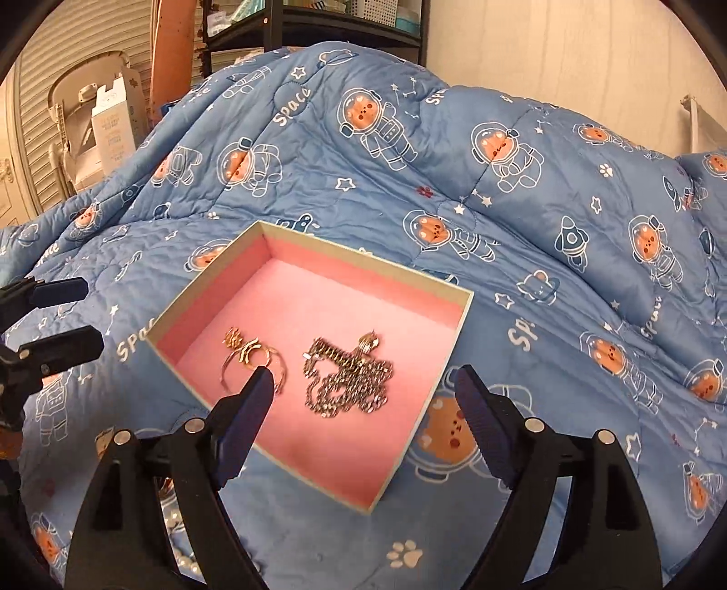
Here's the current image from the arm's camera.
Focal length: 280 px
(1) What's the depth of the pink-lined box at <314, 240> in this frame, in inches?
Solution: 8.7 inches
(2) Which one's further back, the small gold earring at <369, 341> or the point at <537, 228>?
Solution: The point at <537, 228>
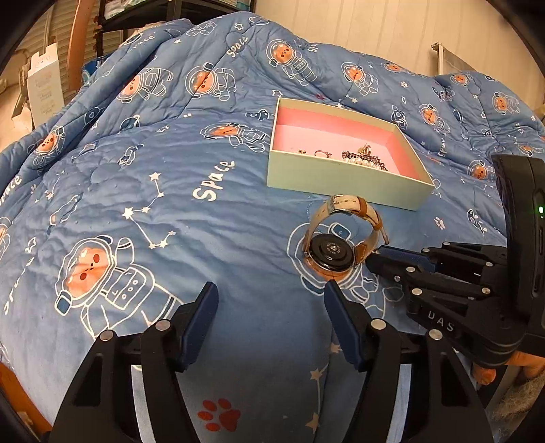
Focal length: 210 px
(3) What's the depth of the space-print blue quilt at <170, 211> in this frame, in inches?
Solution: 6.7 inches
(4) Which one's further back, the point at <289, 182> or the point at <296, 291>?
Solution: The point at <289, 182>
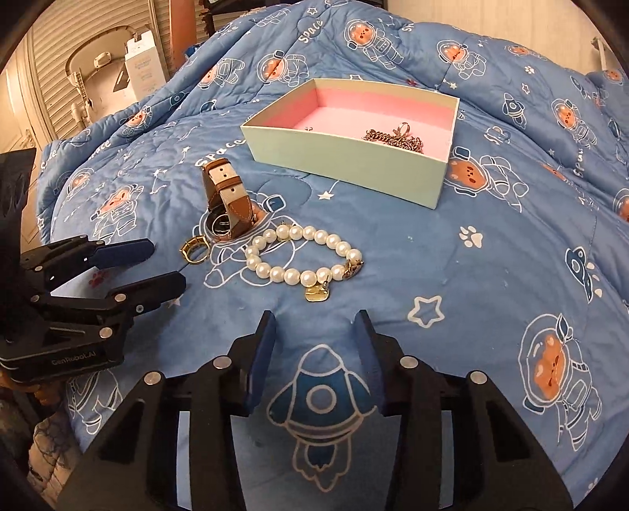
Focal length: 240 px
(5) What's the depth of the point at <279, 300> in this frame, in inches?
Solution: 5.4 inches
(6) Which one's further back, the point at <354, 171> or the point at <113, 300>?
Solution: The point at <354, 171>
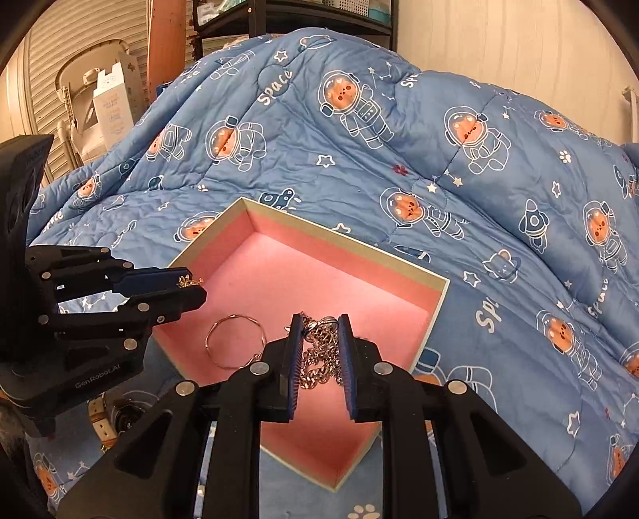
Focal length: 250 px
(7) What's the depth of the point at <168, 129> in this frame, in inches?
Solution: 12.6 inches
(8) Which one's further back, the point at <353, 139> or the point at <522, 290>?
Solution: The point at <353, 139>
